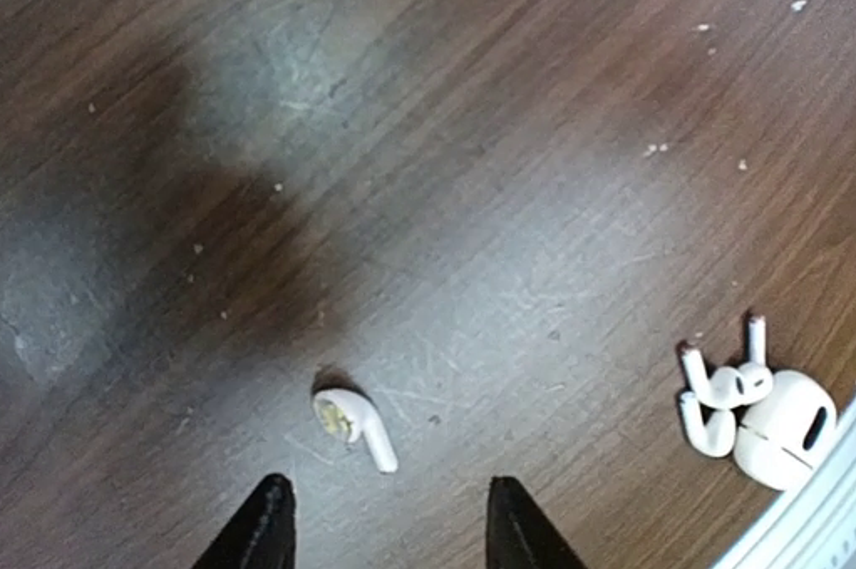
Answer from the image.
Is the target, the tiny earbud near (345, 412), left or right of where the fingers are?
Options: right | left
left
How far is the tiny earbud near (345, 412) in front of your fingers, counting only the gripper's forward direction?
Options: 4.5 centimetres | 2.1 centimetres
4.5 centimetres
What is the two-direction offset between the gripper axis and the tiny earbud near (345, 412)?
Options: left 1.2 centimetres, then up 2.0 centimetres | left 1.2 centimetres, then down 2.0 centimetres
left 1.2 centimetres, then down 2.0 centimetres
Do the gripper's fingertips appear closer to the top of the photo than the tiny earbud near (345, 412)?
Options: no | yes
no
